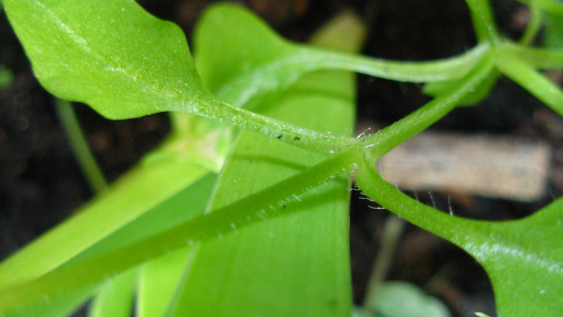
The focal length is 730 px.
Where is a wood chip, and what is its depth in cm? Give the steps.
Position in the image: (469, 165)
Edge pixels: (379, 162), (548, 170)
Apparent size = sqrt((548 - 379)**2 + (170 - 162)**2) = 169 px
Actual size ~ 1.7 cm
Distance = focal length * actual size / apparent size = 730 * 1.7 / 169 = 7.3 cm
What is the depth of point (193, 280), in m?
0.045
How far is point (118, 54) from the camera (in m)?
0.044
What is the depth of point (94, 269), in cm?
4.1
